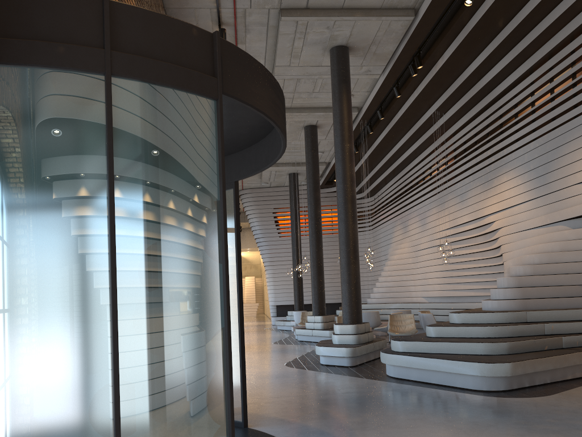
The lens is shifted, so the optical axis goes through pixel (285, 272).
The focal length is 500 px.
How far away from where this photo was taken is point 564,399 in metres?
5.59

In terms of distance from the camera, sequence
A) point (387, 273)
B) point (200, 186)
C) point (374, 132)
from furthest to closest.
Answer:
point (387, 273) → point (374, 132) → point (200, 186)

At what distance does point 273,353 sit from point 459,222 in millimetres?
5665

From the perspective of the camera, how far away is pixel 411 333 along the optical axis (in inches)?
427

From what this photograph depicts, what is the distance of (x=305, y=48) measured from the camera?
9604 mm

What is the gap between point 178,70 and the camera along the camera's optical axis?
2.62 metres

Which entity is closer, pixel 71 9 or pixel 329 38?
pixel 71 9

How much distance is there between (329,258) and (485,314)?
48.0 ft

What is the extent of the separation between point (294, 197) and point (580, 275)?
41.5 ft

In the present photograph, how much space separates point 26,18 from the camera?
2.34 meters

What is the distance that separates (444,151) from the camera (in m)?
13.7

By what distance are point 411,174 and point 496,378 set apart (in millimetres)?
11219

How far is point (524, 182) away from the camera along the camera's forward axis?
9588 mm

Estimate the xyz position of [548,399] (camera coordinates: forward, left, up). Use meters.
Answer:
(5.62, -2.95, -1.42)

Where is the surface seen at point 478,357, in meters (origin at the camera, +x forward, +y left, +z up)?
(6.54, -2.53, -1.11)

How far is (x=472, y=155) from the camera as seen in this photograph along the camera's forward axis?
11.7 m

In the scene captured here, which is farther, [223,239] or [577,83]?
[577,83]

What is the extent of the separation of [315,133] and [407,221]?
462 cm

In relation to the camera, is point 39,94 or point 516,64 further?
point 516,64

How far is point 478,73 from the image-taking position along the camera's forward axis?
10.1 m

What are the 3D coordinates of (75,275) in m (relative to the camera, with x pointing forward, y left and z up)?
(2.33, 0.97, -0.01)

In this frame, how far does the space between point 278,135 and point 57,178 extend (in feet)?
7.23

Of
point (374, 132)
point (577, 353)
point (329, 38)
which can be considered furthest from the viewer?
point (374, 132)
